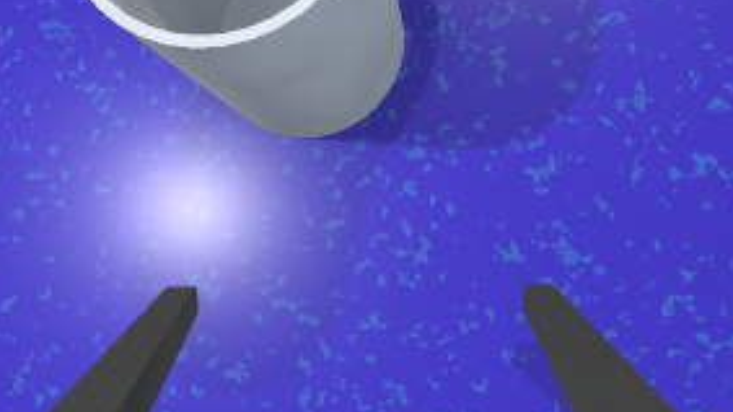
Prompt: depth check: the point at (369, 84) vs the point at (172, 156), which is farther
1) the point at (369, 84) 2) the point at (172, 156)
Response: 2

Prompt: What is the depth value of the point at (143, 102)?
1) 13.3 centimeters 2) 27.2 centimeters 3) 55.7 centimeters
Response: 2

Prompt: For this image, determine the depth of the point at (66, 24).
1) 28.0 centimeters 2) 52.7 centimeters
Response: 1

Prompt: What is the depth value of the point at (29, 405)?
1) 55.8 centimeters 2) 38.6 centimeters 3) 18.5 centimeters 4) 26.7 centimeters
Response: 4

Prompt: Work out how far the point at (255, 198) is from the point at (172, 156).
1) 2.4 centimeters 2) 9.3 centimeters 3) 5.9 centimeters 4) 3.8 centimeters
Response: 4

